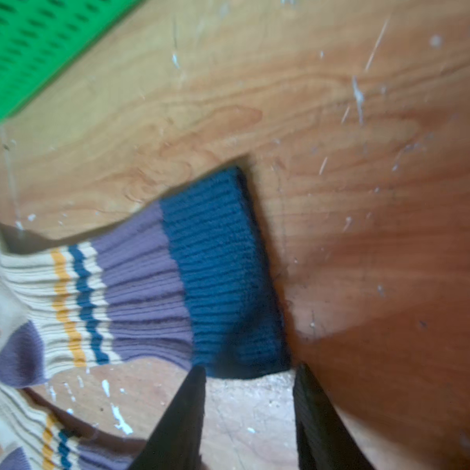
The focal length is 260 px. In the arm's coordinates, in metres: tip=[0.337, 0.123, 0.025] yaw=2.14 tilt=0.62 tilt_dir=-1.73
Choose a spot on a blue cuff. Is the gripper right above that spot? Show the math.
Blue cuff: at (219, 276)
Spot straight below the gripper: (259, 371)
Offset right in the image ≈ -0.019 m
Offset up in the image ≈ 0.032 m
Image right, in the arm's axes = (cos(yaw), sin(yaw)) = (cos(2.14), sin(2.14)) = (-0.539, 0.842)
Image up, in the arm's axes = (-sin(yaw), cos(yaw)) = (-0.842, -0.539)
Move = offset right * image right + offset up * image up = -0.019 * (-0.539, 0.842) + 0.032 * (-0.842, -0.539) = (-0.017, -0.033) m
New position = tip + move = (0.337, 0.123) + (-0.017, -0.033) = (0.320, 0.090) m
Distance to move = sqrt((-0.017)^2 + (-0.033)^2) = 0.037 m
Lined up (within 0.02 m)? 0.037 >= 0.02, so no
